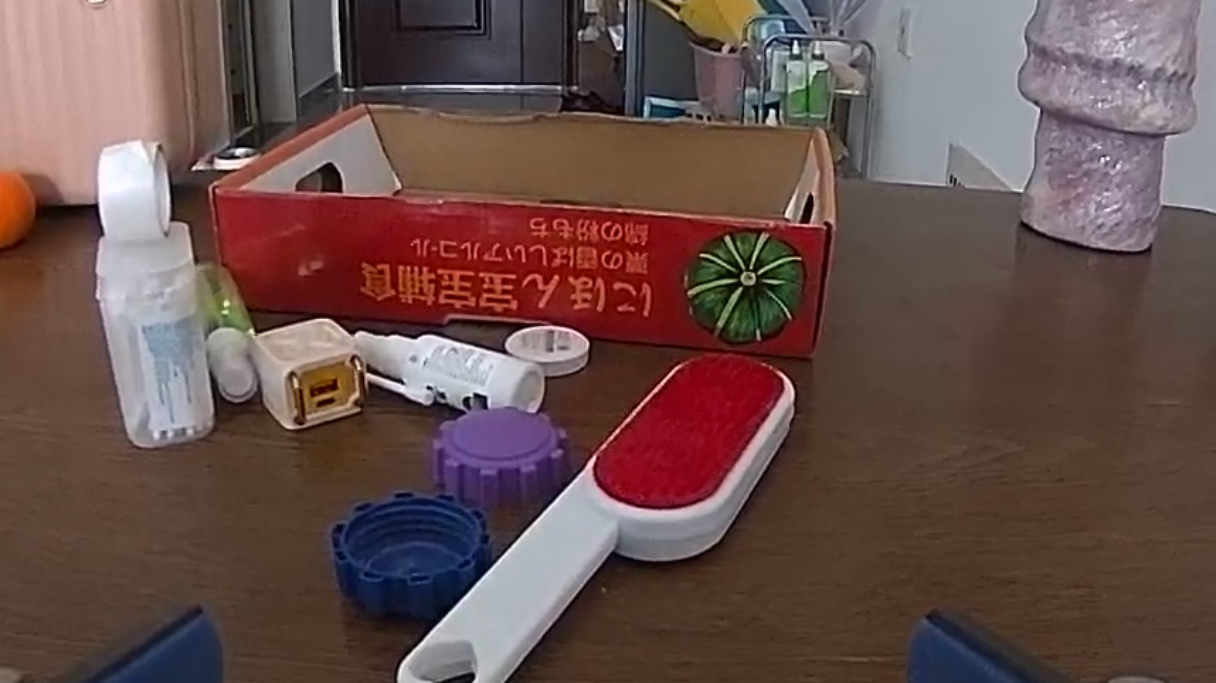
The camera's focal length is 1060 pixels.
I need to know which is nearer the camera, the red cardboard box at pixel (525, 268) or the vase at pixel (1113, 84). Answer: red cardboard box
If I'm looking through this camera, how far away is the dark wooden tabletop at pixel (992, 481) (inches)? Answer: 16.4
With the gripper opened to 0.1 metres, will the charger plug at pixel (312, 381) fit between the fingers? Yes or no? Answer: yes
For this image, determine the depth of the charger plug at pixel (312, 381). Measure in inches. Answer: 17.5
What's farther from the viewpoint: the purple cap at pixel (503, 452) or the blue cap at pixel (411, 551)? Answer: purple cap
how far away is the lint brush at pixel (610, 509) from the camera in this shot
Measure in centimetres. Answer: 35.9
